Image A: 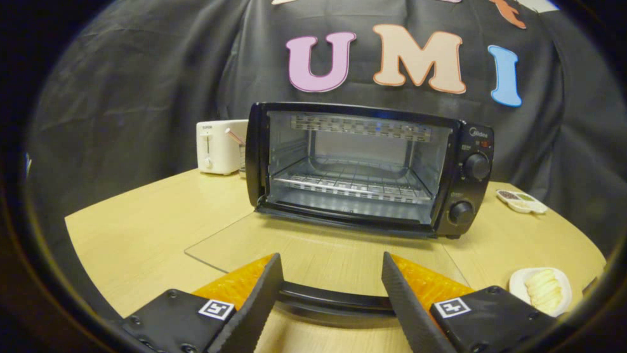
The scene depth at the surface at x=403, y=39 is 22.1 in.
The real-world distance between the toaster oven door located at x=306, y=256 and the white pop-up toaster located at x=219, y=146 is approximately 16.1 in.
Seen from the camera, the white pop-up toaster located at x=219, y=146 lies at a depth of 20.0 in.
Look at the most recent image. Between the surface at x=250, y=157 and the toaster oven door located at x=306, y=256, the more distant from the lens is the surface at x=250, y=157.
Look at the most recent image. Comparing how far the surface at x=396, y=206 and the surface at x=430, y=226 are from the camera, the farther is the surface at x=396, y=206.
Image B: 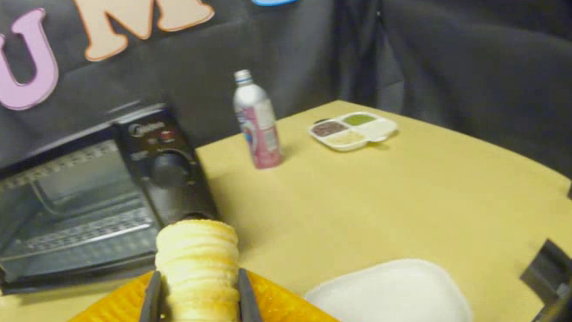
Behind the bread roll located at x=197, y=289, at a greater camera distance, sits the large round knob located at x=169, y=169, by 4.5 in.
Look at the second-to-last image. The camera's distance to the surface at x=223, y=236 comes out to 11.1 in.
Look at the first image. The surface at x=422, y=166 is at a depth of 13.3 in.
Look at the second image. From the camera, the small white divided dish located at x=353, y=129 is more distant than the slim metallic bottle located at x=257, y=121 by 4.0 in.
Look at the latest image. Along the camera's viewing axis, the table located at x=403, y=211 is 13.3 in out.
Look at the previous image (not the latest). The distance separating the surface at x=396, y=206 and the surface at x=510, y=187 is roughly 25.1 in.
